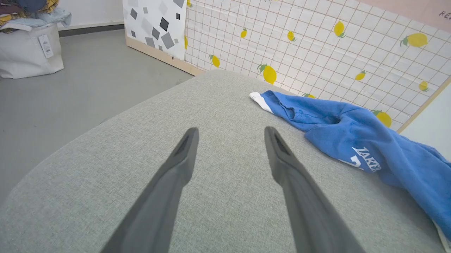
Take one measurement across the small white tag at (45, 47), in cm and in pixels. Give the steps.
Physical size: about 10.2 cm
Edges: (42, 35), (49, 57)
Size in pixels = sqrt((49 - 42)^2 + (57 - 35)^2) = 23 px
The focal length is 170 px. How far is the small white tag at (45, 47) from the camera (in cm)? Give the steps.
Depth = focal length * physical size / size in pixels = 170 * 10.2 / 23 = 75.4 cm
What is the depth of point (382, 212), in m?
0.201
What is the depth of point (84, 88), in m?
0.863
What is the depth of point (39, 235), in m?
0.144
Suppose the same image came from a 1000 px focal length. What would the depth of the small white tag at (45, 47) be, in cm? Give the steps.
Depth = focal length * physical size / size in pixels = 1000 * 10.2 / 23 = 443.5 cm
